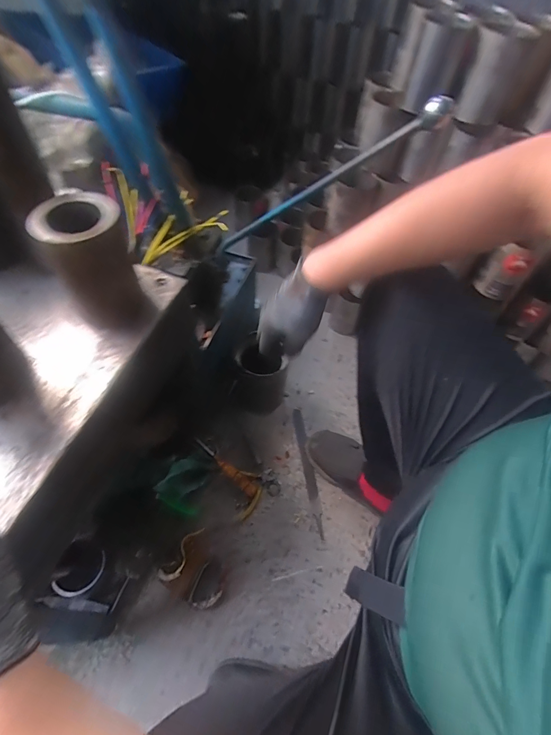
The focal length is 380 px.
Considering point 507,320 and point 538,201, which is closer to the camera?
point 538,201

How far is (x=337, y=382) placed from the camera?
1005 millimetres

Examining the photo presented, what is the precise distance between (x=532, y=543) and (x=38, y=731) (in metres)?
0.31

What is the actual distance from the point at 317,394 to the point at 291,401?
0.07m

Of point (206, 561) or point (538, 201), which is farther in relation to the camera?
point (206, 561)

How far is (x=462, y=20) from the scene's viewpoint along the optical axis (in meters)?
0.65

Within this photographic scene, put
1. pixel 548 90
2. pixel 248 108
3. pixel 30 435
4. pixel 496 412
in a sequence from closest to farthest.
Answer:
pixel 30 435 < pixel 496 412 < pixel 548 90 < pixel 248 108

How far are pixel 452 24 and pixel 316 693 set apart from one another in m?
0.97

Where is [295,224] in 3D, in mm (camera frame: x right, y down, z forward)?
(61, -430, 1150)

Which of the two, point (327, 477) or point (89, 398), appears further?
point (327, 477)

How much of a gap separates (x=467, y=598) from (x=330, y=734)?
14.8 cm

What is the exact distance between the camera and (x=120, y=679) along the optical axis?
0.63 m

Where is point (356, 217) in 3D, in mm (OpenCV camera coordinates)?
(180, -335, 853)

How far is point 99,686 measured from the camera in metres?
0.62

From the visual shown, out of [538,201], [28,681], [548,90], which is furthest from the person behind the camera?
[548,90]

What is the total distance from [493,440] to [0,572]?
0.42 metres

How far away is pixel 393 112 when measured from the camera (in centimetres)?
74.6

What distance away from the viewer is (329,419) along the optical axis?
937mm

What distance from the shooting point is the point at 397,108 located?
30.12 inches

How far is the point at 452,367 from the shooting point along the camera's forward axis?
602 millimetres

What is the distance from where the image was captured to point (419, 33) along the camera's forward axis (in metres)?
0.74

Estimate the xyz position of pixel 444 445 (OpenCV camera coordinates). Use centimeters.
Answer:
(21.9, 10.1, 49.5)

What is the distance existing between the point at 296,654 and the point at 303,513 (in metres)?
0.24
